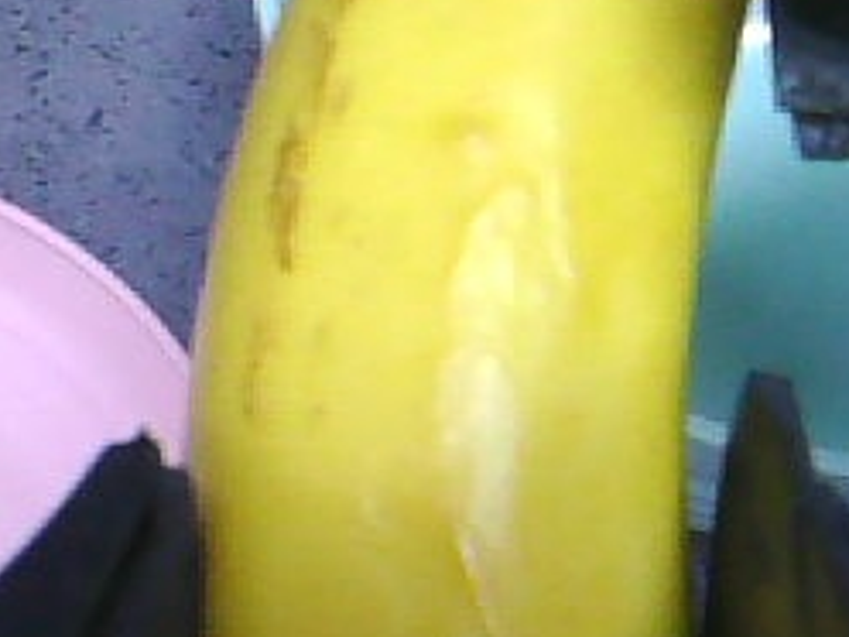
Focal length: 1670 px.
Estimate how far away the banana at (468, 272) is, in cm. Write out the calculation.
True size ≈ 3.4 cm
Opposite edges: (214, 251), (695, 291)
Apparent size = √((695 - 214)² + (291 - 251)²) = 483 px
Depth = focal length · true size / apparent size = 1670 · 3.4 / 483 = 11.8 cm
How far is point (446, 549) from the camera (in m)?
0.105
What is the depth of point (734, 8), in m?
0.127
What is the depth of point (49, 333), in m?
0.320
